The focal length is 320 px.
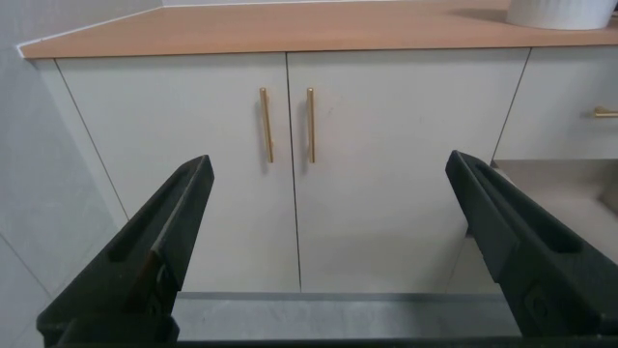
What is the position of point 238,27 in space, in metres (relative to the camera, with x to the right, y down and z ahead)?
(-0.133, -0.295, 0.611)

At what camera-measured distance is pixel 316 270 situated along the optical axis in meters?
0.823

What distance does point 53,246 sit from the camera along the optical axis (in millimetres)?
585

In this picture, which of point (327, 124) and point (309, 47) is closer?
point (309, 47)

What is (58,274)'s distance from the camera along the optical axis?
59.8cm

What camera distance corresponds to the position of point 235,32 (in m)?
0.569

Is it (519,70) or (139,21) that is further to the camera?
(139,21)

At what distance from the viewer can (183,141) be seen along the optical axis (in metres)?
0.608

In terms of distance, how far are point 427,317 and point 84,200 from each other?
36.52 inches

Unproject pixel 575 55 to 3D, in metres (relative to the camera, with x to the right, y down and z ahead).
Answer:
(0.437, -0.201, 0.505)

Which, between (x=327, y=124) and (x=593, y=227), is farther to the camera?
(x=593, y=227)

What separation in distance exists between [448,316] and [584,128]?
0.608m

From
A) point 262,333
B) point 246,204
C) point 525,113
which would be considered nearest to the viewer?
point 525,113

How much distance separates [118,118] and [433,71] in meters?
0.569

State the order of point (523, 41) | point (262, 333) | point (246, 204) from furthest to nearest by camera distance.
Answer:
point (262, 333) → point (246, 204) → point (523, 41)

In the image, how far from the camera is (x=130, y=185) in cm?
67.2

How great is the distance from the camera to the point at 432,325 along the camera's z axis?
896mm

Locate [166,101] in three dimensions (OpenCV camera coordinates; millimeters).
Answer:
(-252, -138, 561)

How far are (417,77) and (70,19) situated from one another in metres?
0.665

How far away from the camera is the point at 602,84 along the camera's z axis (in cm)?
53.5

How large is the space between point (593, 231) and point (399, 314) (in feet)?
1.697

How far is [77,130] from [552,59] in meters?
0.857

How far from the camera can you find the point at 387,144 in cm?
60.4
